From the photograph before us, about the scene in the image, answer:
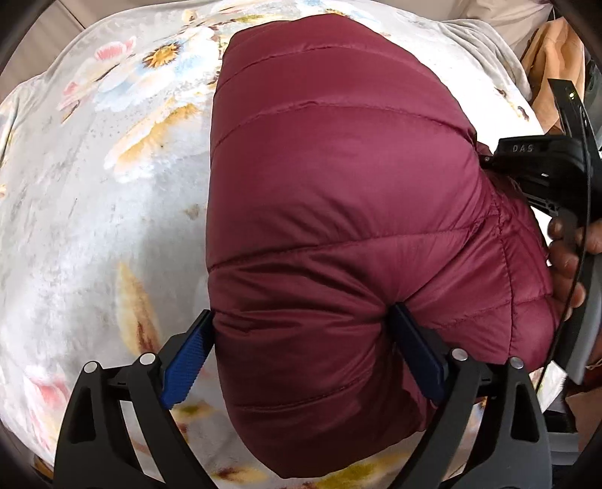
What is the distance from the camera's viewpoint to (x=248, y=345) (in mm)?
88

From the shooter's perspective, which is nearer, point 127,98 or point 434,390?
point 434,390

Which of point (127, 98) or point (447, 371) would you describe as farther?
point (127, 98)

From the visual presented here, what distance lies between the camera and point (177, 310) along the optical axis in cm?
14.3

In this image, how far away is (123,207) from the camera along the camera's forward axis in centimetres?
16.4

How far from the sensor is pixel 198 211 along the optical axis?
167 mm

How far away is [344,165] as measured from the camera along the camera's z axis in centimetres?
8.7

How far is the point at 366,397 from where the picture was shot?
86mm

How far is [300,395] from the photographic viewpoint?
0.08 meters

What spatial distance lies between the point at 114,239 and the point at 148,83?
0.822ft

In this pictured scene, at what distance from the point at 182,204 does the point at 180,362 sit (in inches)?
5.28

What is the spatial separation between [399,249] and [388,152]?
4.3cm

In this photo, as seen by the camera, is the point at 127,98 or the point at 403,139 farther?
the point at 127,98

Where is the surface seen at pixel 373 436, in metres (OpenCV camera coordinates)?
(0.034, 0.088, 0.077)

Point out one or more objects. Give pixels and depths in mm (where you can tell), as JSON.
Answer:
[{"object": "grey floral blanket", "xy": [94, 226]}, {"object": "orange-tan garment", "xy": [553, 64]}, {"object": "maroon quilted puffer jacket", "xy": [339, 211], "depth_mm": 88}]

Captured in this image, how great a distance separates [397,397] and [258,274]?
8.8 centimetres

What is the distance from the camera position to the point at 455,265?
0.339 feet

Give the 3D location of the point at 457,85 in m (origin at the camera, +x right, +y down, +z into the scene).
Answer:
(0.280, -0.289, 0.268)
